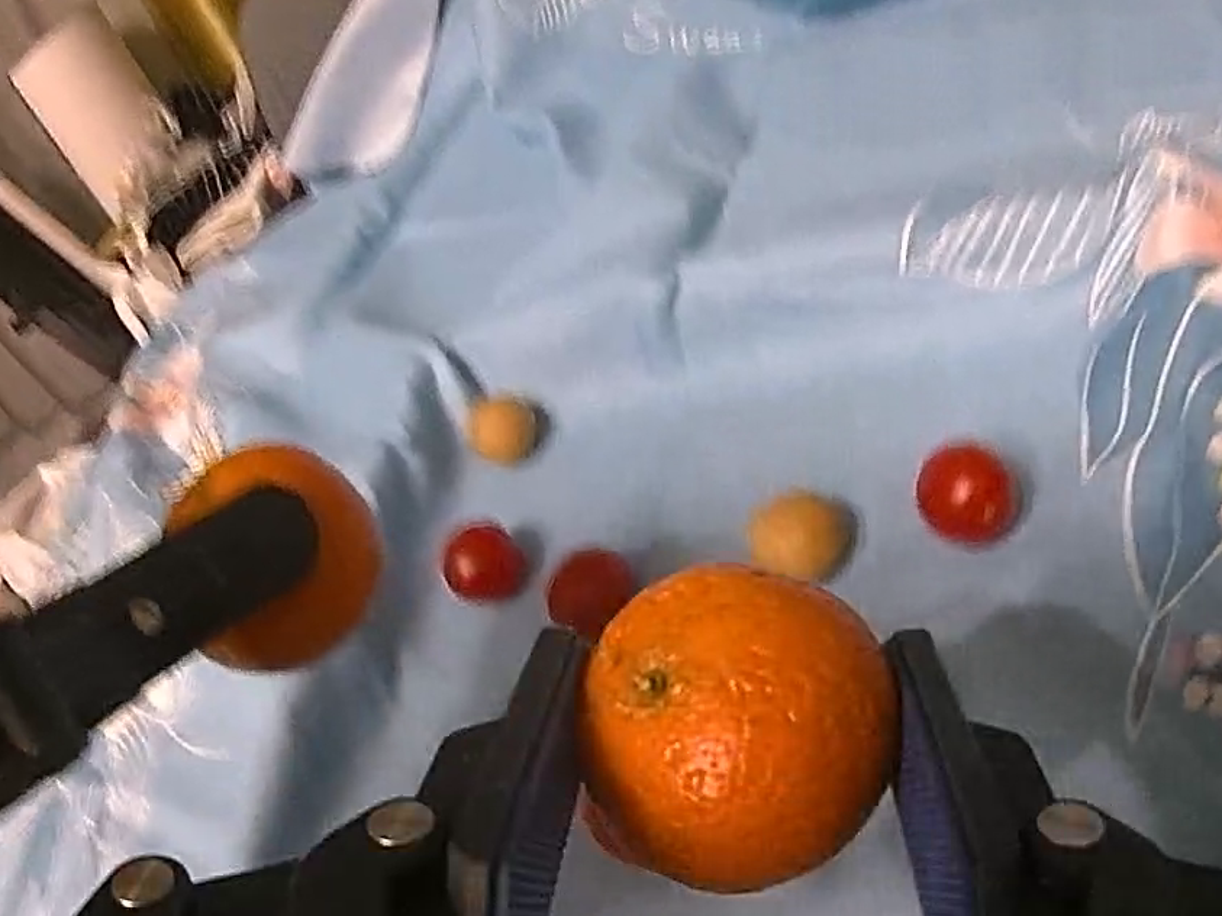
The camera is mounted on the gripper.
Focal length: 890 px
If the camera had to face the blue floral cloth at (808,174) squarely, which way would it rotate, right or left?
right
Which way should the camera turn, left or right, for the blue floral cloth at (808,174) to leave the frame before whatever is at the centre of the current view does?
left
